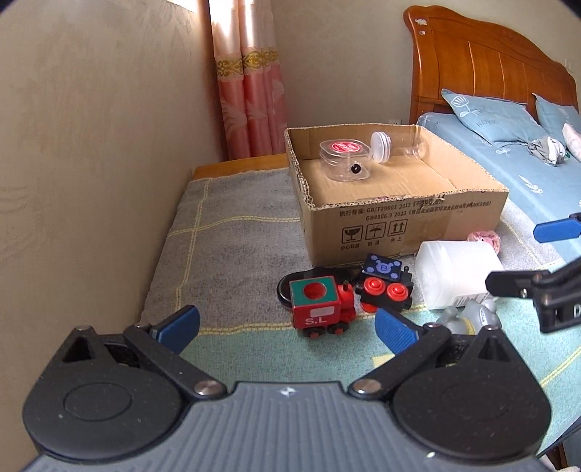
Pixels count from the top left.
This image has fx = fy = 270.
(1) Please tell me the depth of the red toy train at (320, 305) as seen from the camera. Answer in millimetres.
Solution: 192 millimetres.
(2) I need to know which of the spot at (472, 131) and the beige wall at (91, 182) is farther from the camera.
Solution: The spot at (472, 131).
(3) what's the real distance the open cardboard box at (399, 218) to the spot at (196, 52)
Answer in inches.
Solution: 24.0 inches.
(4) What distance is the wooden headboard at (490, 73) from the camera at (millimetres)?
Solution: 972 millimetres.
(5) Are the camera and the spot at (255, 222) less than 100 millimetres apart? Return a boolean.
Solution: False
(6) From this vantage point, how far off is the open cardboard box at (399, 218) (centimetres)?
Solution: 24.3 centimetres.
